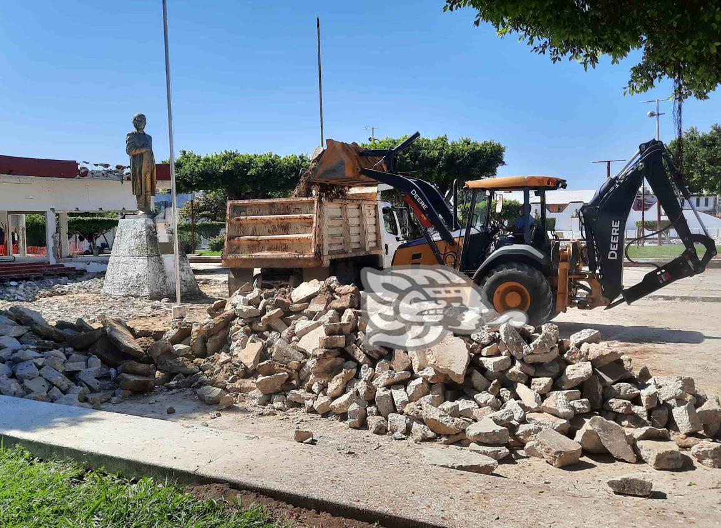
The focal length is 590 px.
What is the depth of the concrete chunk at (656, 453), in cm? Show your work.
Edge pixels: (637, 454), (682, 456)
Physical span ≈ 33.5 cm
Apparent span = √((682 − 637)² + (456 − 454)²) = 45 px
Depth = focal length × physical span ÷ apparent span = 590 × 33.5 ÷ 45 = 439.2 cm
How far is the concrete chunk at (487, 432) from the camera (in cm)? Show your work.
Edge pixels: (465, 429), (510, 438)
Physical span ≈ 37.2 cm
Apparent span = √((510 − 465)² + (438 − 429)²) = 46 px
Depth = focal length × physical span ÷ apparent span = 590 × 37.2 ÷ 46 = 477.1 cm
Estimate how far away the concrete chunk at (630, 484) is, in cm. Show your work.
Edge pixels: (606, 482), (652, 487)
Physical span ≈ 27.9 cm
Apparent span = √((652 − 606)² + (487 − 482)²) = 46 px
Depth = focal length × physical span ÷ apparent span = 590 × 27.9 ÷ 46 = 357.8 cm
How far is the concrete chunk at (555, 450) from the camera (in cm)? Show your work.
Edge pixels: (535, 438), (579, 461)
Physical span ≈ 38.2 cm
Apparent span = √((579 − 535)² + (461 − 438)²) = 50 px
Depth = focal length × physical span ÷ apparent span = 590 × 38.2 ÷ 50 = 450.8 cm
